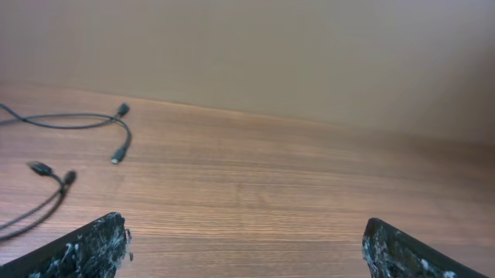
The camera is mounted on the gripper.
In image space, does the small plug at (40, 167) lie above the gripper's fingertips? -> yes
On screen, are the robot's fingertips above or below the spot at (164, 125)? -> below
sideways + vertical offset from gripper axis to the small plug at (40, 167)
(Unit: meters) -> 0.275 meters to the left, 0.106 meters down
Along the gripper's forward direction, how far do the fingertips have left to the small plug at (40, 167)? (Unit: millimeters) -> 208 millimeters
